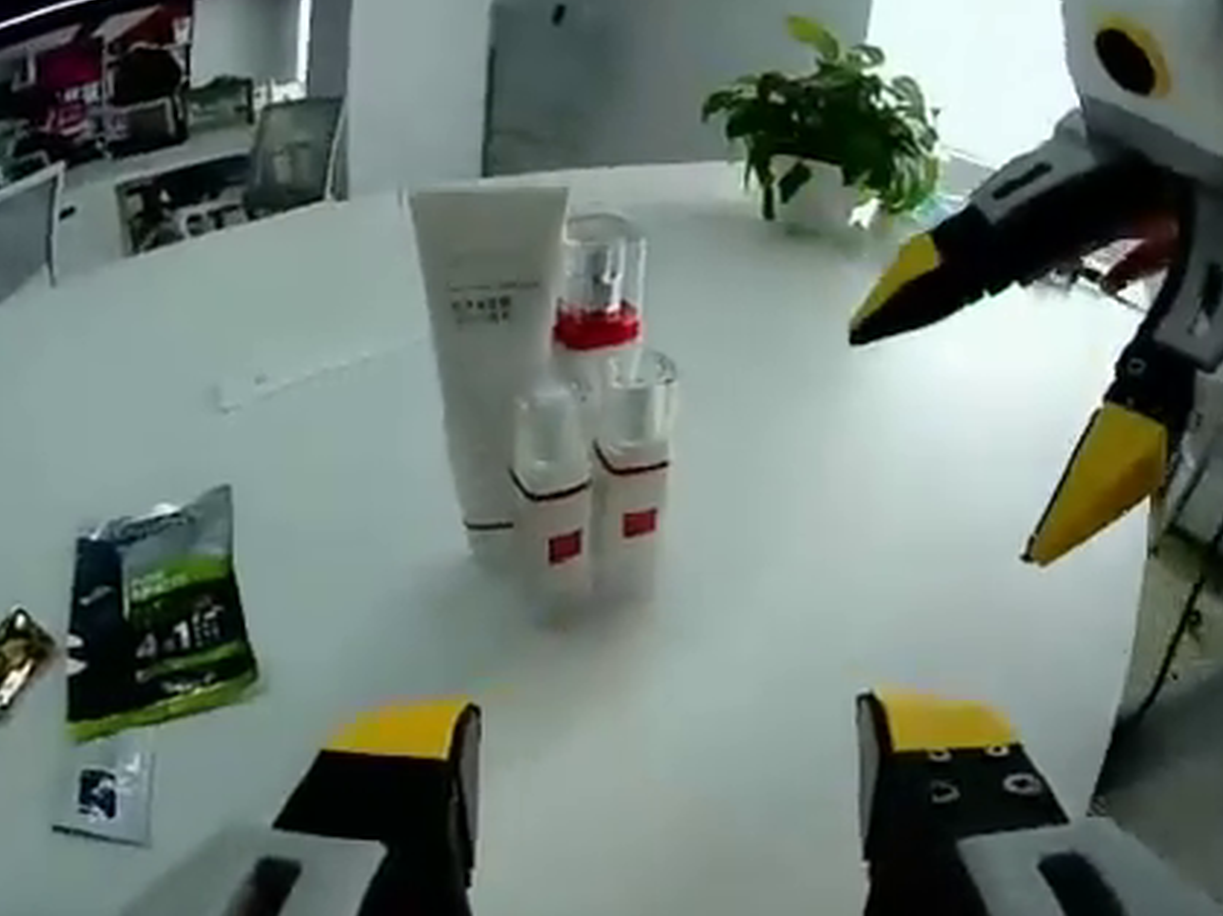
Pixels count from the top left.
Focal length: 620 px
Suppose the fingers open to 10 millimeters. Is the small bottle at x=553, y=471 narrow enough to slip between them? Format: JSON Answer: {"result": false}
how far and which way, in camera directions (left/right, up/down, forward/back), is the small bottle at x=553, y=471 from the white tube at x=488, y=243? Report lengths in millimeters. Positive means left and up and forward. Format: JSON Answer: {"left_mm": -22, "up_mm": -84, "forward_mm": 16}
